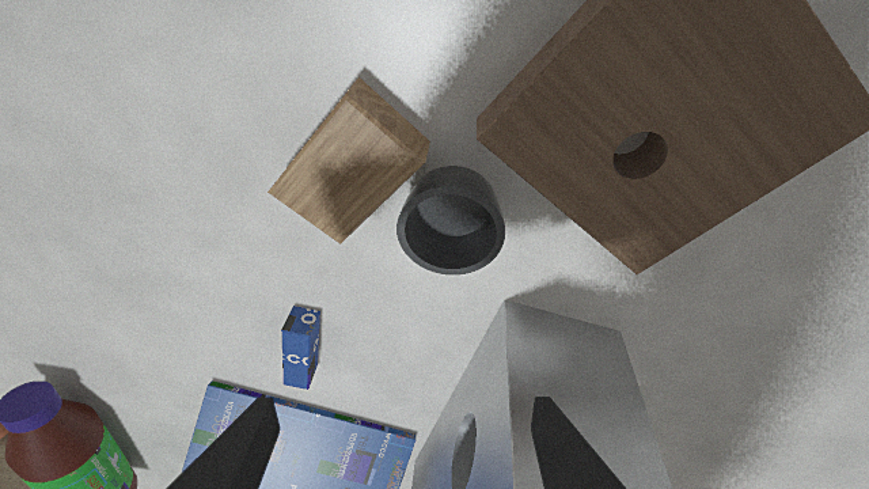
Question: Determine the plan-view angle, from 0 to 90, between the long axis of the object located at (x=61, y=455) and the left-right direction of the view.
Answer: 83°.

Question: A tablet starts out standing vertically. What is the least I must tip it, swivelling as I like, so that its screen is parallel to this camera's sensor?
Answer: 52°.

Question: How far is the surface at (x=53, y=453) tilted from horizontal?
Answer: 52°.

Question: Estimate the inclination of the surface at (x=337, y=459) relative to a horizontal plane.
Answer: 33°.

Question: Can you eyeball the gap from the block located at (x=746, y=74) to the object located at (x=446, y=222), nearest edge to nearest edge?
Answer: 1.4 centimetres.

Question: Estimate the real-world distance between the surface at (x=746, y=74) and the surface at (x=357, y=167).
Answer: 12.8 centimetres.

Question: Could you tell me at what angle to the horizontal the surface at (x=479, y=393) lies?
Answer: 90°.

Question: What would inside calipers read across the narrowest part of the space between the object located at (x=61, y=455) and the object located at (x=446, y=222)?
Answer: 27.8 centimetres.

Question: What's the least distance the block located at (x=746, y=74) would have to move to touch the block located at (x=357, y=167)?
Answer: 2.0 centimetres.

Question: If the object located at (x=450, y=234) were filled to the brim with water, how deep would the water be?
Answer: 2.0 centimetres.

